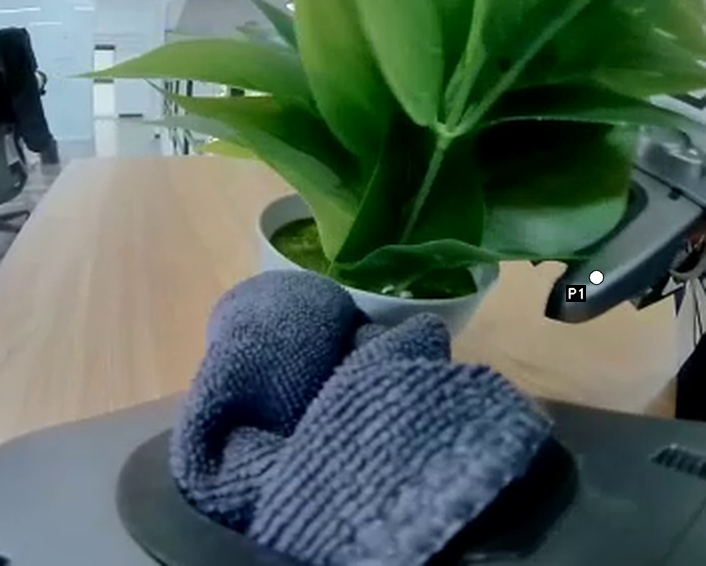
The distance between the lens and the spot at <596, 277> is 0.107 meters.
